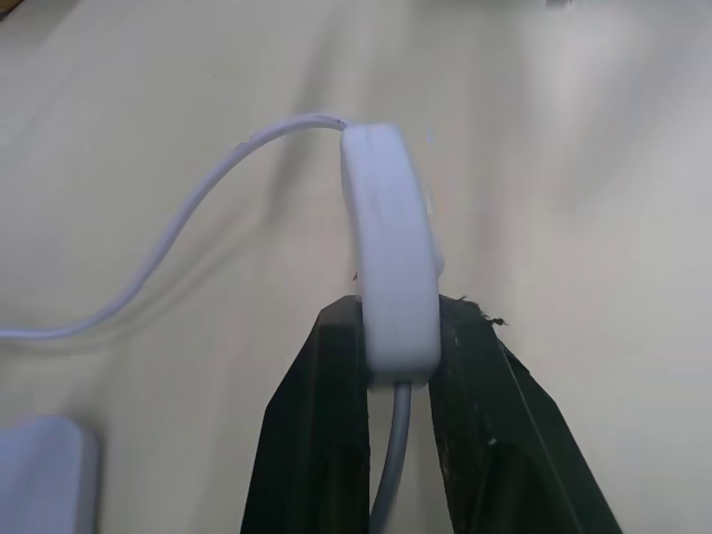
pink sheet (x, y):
no pink sheet in this image
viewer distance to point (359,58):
22.1cm
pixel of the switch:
(389,261)
